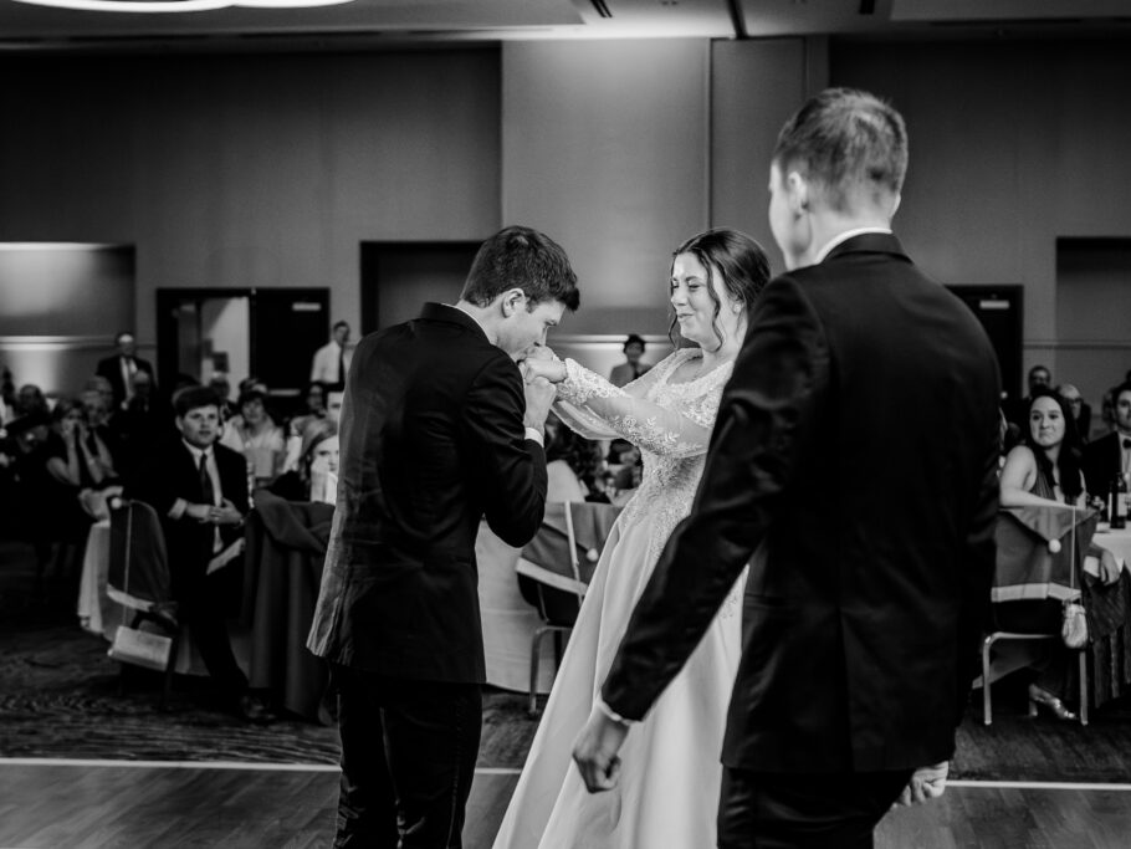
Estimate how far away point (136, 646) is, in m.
5.680
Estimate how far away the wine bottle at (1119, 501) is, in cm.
597.7
